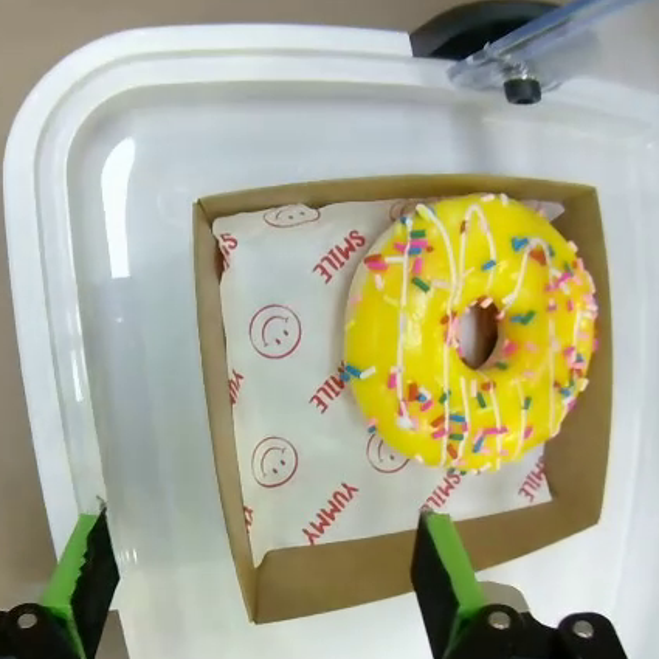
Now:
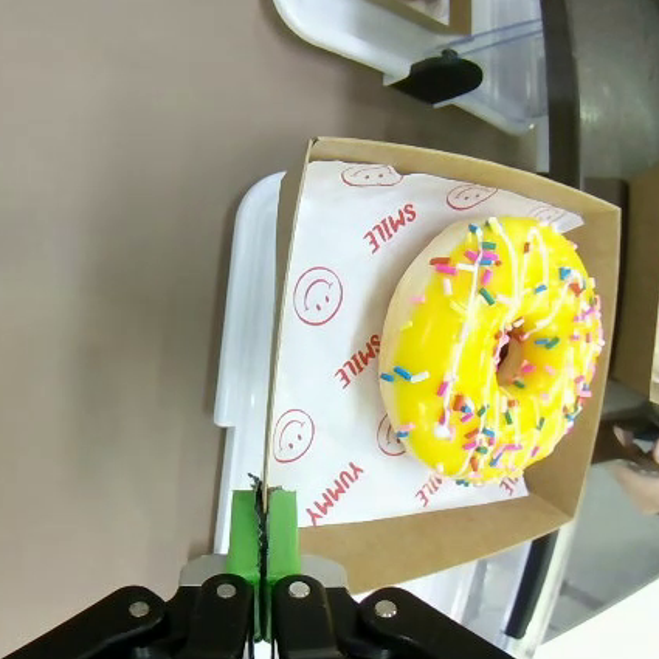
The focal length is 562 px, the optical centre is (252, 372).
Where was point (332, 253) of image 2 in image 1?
moved
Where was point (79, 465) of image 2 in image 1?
out of view
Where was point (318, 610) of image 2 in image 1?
on the gripper
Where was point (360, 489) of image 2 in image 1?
moved
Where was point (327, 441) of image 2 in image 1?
moved
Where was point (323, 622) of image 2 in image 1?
on the gripper
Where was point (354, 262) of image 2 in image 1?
moved
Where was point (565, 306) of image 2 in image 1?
moved
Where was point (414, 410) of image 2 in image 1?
moved
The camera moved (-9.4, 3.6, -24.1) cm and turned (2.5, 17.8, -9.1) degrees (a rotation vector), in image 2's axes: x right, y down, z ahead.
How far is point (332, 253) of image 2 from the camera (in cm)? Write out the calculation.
Same point in image 1: it moved, so can't triangulate
Depth by eye ~ 18.4 cm
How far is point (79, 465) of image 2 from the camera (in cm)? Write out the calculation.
Same point in image 1: out of view, so can't triangulate
Depth by eye ~ 36.6 cm
